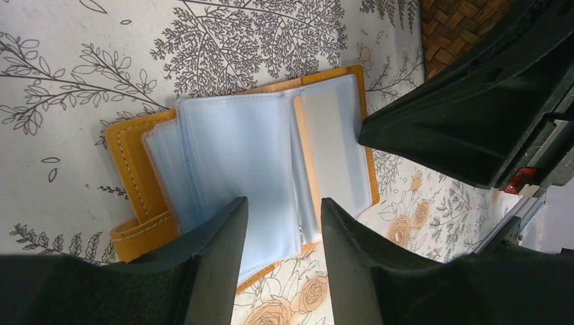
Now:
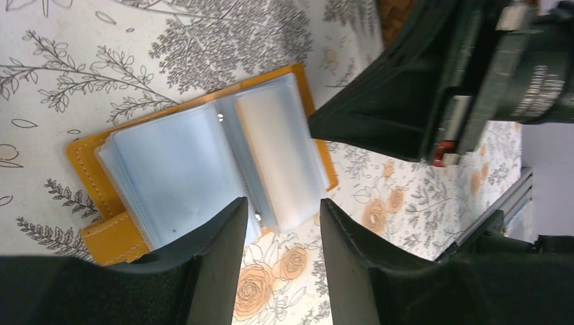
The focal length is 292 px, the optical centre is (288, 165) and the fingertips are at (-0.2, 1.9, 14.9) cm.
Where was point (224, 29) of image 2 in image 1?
[245, 21]
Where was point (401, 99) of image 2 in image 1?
[477, 117]
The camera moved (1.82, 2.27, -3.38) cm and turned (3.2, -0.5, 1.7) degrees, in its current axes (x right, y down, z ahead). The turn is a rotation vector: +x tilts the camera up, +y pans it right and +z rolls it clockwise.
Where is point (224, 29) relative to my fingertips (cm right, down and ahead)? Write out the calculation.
In image 1: (245, 21)
Lens distortion: small
Without the rotation = (245, 21) rotated by (-3.2, 0.5, -1.7) degrees = (245, 42)
Parallax in x = 245 - 224 = 21 px
Pixels from centre = 245 - 288 = -43 px
Depth = (focal length * move right - pixels from centre * move ahead) / parallax = (292 * 1.82 - (-43) * (-3.38)) / 21 = (531.44 - 145.34) / 21 = 386.1 / 21 = 18.4 cm
Right of the camera = (x - centre x) * depth / focal length = (224 - 288) * 18.4 / 292 = -4.0 cm
Down from the camera = (y - centre y) * depth / focal length = (29 - 165) * 18.4 / 292 = -8.6 cm
From the fingertips = (right, down, depth) - fingertips = (-4.0, -8.6, 18.4) - (-0.2, 1.9, 14.9) = (-3.8, -10.5, 3.5) cm
If I closed now, would that point be between the fingertips? no
